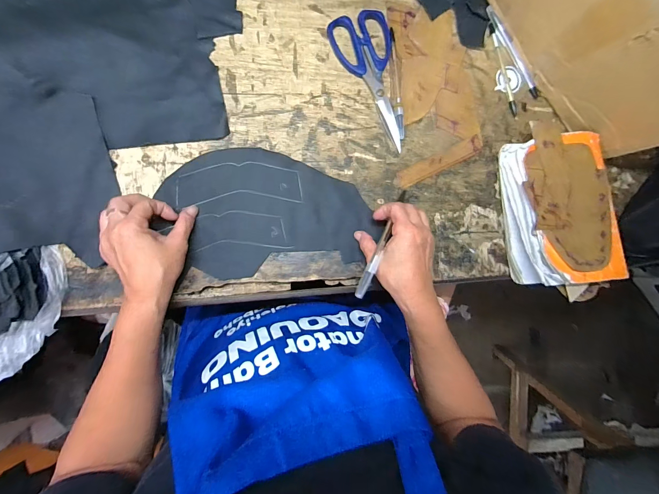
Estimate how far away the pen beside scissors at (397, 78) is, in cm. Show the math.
Edge pixels: (390, 28), (400, 141)
Physical size across the view ≈ 15.3 cm
Size in pixels = sqrt((400 - 390)^2 + (141 - 28)^2) = 113 px
Focal length ≈ 300 px
Distance = focal length * physical size / size in pixels = 300 * 15.3 / 113 = 40.6 cm
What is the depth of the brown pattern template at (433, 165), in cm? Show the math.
Edge pixels: (395, 183), (482, 141)
Physical size across the view ≈ 13.4 cm
Size in pixels = sqrt((482 - 395)^2 + (183 - 141)^2) = 97 px
Distance = focal length * physical size / size in pixels = 300 * 13.4 / 97 = 41.4 cm
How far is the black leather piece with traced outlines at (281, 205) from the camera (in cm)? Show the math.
Edge pixels: (189, 250), (381, 224)
Physical size across the view ≈ 24.3 cm
Size in pixels = sqrt((381 - 189)^2 + (250 - 224)^2) = 194 px
Distance = focal length * physical size / size in pixels = 300 * 24.3 / 194 = 37.6 cm
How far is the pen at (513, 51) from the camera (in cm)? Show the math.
Edge pixels: (487, 7), (538, 96)
Physical size across the view ≈ 15.0 cm
Size in pixels = sqrt((538 - 487)^2 + (96 - 7)^2) = 103 px
Distance = focal length * physical size / size in pixels = 300 * 15.0 / 103 = 43.7 cm
